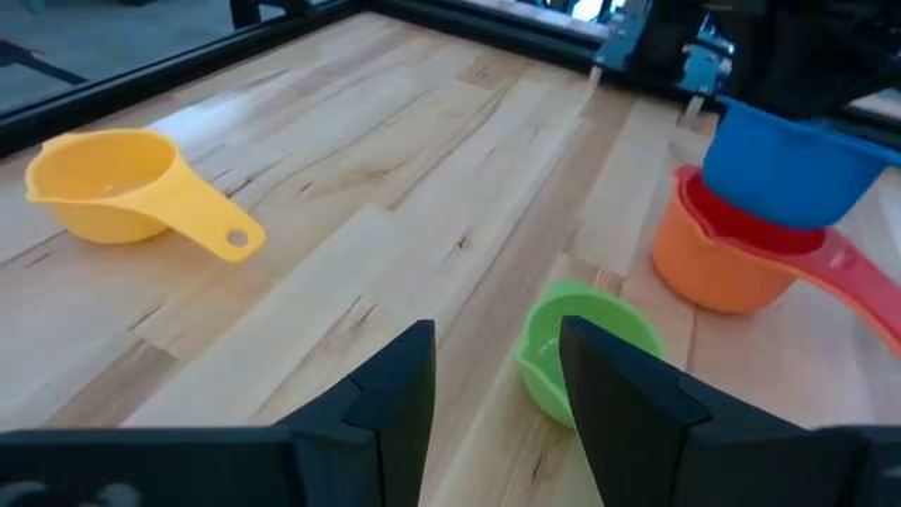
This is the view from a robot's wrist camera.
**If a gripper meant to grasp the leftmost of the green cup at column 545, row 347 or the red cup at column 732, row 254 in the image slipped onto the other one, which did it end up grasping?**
the red cup

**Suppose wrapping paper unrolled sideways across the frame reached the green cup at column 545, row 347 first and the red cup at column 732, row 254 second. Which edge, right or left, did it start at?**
left

